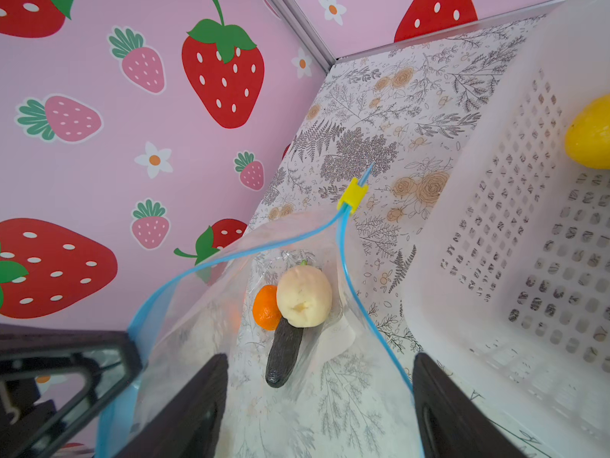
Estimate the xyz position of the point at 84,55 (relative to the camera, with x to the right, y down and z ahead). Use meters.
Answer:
(-0.353, -0.261, 0.428)

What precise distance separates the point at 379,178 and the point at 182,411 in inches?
14.05

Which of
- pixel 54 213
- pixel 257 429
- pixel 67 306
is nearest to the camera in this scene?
pixel 257 429

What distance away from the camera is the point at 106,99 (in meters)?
0.46

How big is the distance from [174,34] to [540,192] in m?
0.61

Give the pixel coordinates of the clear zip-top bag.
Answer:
(203, 337)

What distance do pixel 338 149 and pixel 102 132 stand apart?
0.42 m

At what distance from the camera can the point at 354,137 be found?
0.45m

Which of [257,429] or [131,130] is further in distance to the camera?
[131,130]

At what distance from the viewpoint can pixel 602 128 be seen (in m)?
0.17

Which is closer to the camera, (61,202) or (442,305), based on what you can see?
(442,305)

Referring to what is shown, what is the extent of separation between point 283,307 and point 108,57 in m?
0.49

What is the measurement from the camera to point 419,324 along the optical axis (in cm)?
16.8

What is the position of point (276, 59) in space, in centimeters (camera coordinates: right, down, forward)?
(-6.3, -37.0, 59.4)

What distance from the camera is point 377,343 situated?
29.0cm

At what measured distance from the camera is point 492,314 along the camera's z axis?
0.22 metres

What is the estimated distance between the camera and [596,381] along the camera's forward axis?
0.560ft

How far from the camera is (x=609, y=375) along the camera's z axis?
16.7 centimetres
